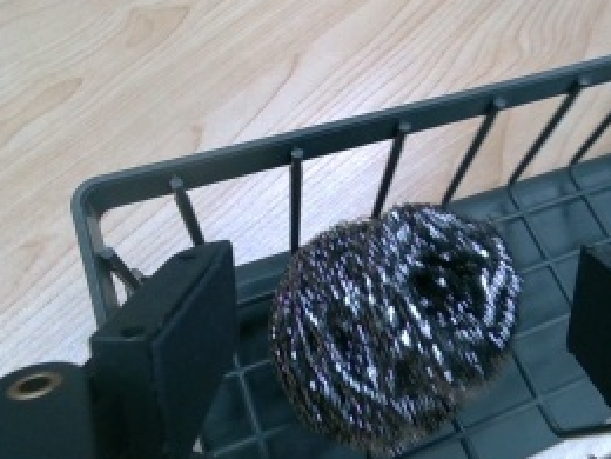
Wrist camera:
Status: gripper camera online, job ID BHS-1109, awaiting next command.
Need the closer of the point at (43, 12) and the point at (62, 264) to the camera.
It looks like the point at (62, 264) is nearer.
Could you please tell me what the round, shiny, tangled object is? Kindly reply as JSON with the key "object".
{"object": "steel wool scourer"}
Which sits in front relative to the camera, the point at (186, 342) or the point at (193, 177)?
The point at (186, 342) is nearer.
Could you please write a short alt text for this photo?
A shiny metal scourer sits in a dark wire basket on a wood-grain surface, with black gripper fingers at the edges.
Work out how far the point at (97, 27) is from the camera's viewpoint. Report lengths in millimeters.
Looks like 266 millimeters.
Work out how much farther the point at (351, 88) lies from the camera than the steel wool scourer at (391, 318) does. Report lengths in millimeters.
Depth difference is 157 millimeters.
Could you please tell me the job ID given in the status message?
The job ID is BHS-1109.
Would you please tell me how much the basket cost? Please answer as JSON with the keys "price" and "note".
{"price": null, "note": "The price can't be told from the photo."}
